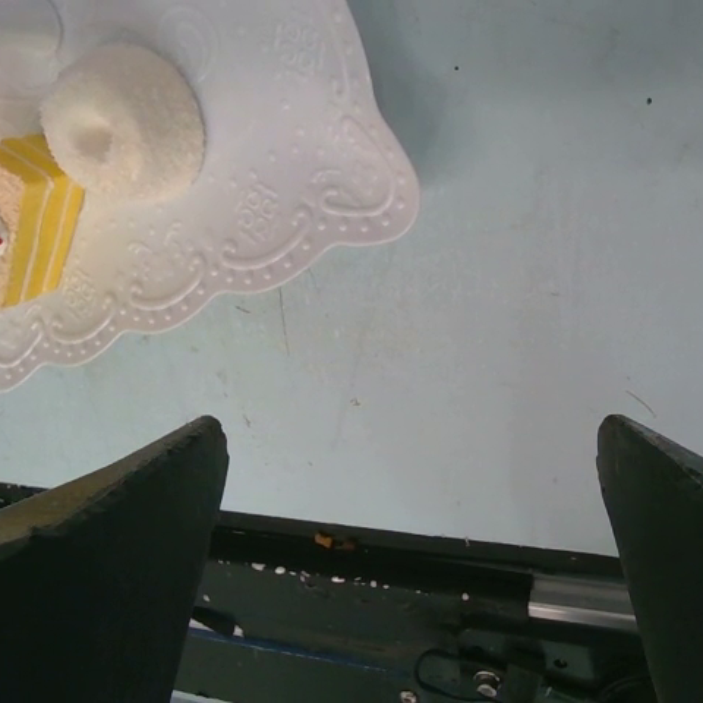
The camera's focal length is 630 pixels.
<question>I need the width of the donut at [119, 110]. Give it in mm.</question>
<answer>roughly 56 millimetres</answer>
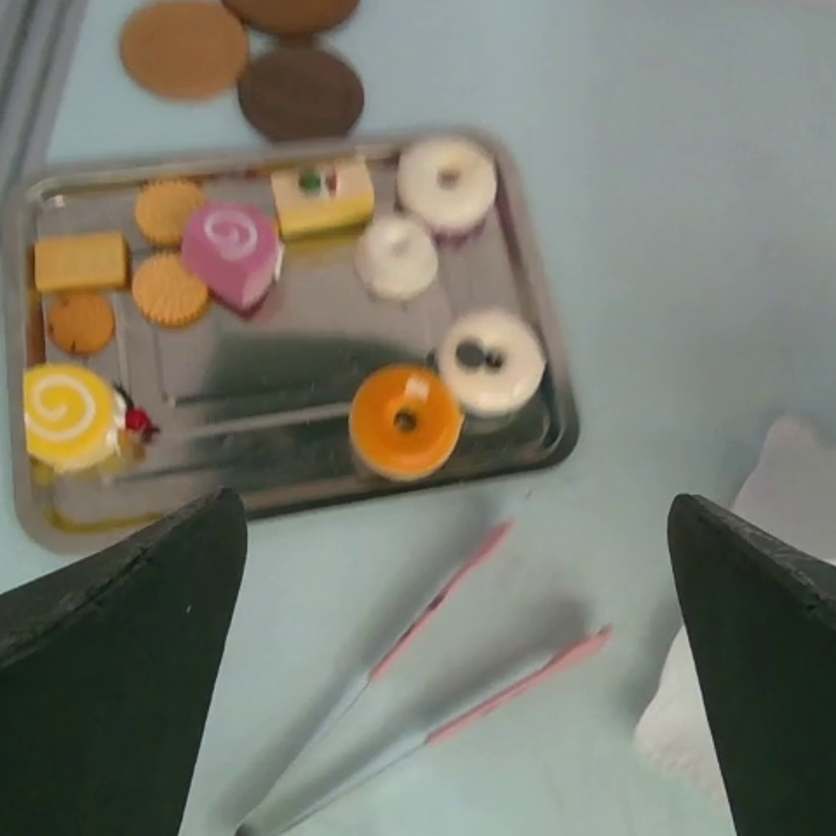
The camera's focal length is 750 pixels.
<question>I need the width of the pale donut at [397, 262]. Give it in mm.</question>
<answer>roughly 56 millimetres</answer>
